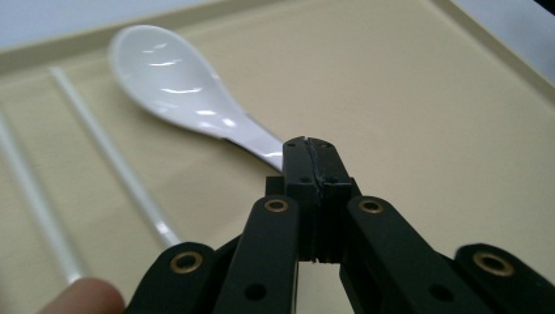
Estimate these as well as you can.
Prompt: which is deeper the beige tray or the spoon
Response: the beige tray

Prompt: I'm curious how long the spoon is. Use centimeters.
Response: 8.6 centimeters

